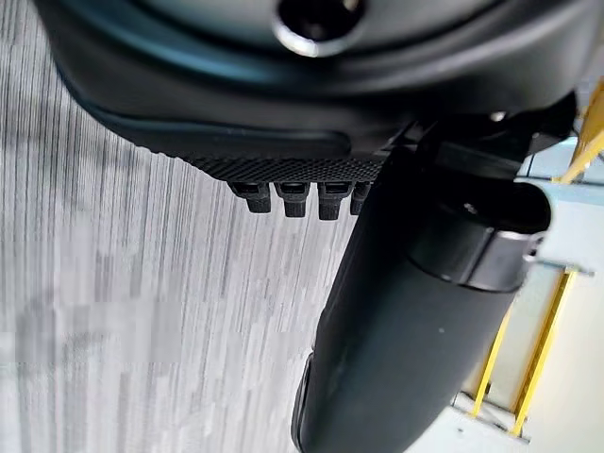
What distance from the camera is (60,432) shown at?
2.073 feet

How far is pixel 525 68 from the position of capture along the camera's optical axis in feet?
0.14

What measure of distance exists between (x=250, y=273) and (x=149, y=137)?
3.263ft

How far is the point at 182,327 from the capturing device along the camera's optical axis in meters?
0.84

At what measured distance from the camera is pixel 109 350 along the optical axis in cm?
68.4

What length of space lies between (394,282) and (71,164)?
69.2 centimetres

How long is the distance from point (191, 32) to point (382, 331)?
0.229 feet

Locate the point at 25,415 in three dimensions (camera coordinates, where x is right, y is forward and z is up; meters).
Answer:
(-0.593, 0.565, -0.362)

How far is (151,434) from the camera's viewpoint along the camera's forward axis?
0.85m

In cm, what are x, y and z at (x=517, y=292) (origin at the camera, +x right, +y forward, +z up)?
(4.5, 6.3, -1.2)

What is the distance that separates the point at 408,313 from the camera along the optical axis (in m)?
0.07

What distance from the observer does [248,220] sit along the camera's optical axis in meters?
0.95

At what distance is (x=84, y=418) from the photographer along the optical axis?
0.67 m

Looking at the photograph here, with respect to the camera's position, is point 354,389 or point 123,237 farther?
point 123,237

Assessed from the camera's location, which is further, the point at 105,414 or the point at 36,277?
the point at 105,414

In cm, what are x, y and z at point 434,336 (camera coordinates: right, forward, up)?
(2.7, 6.6, -2.3)

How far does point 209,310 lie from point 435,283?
37.27 inches

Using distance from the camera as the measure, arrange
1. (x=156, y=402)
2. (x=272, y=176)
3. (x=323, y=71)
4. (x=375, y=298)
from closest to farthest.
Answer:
(x=323, y=71) < (x=375, y=298) < (x=272, y=176) < (x=156, y=402)

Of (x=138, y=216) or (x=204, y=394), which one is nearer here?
(x=138, y=216)

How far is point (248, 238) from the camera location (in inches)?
38.18

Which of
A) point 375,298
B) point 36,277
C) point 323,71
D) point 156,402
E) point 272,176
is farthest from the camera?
point 156,402

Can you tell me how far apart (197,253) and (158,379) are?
14.89 inches

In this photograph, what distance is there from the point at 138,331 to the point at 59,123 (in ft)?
1.64
